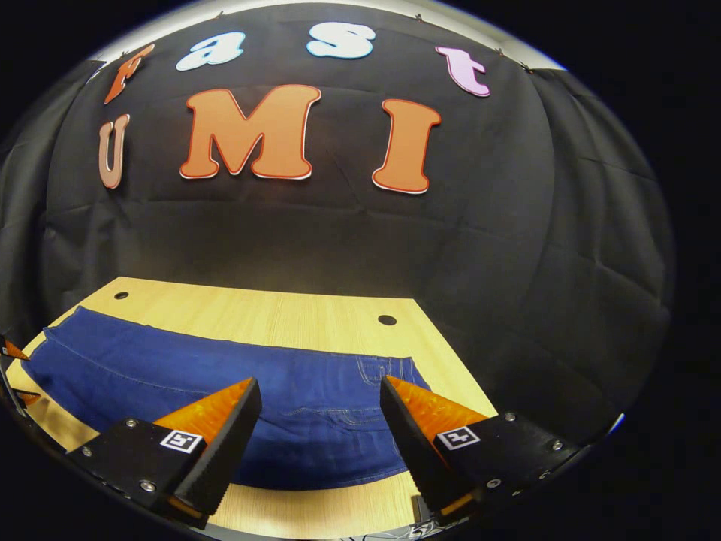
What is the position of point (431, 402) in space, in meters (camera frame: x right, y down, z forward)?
(0.042, 0.078, 0.108)

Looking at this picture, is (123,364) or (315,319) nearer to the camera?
(123,364)

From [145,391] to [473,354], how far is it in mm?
881

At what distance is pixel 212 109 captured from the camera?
1.239 ft

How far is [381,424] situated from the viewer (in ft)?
0.961

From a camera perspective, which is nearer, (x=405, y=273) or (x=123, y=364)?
(x=123, y=364)

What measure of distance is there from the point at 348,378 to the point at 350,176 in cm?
48.4

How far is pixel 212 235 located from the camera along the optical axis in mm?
521

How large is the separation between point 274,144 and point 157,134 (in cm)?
35.8

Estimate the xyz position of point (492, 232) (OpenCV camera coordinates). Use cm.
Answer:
(39.5, -12.5, 63.0)

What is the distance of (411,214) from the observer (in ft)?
1.972

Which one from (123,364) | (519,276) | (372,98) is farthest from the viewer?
(519,276)

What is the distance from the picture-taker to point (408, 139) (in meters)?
0.510

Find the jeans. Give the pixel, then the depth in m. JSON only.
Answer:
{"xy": [208, 383], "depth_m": 0.288}

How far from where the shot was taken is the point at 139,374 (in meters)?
0.239

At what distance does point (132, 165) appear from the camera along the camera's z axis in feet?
1.223

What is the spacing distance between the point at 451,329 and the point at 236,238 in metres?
0.707

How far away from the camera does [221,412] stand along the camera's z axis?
83mm
